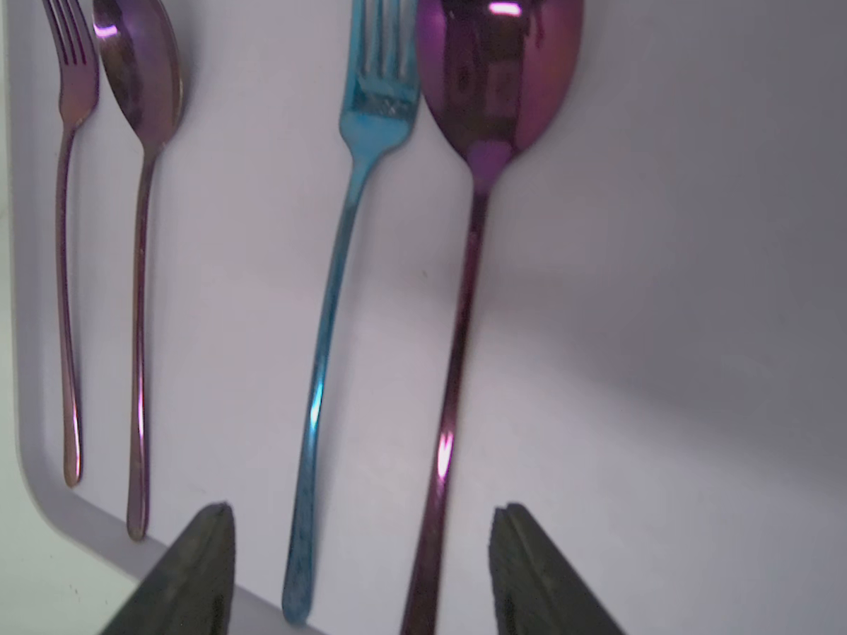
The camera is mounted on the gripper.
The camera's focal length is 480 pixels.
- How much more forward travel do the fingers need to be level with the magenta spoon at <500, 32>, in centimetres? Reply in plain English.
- 5.5 centimetres ahead.
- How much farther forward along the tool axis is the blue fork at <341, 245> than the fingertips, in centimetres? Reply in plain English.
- 7.2 centimetres ahead.
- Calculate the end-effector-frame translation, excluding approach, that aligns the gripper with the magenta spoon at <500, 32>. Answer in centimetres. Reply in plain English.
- Slide 2.9 centimetres to the right and 8.3 centimetres up.
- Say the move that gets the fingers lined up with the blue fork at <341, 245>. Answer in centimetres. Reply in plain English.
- Move 0.9 centimetres to the left and 2.5 centimetres up.
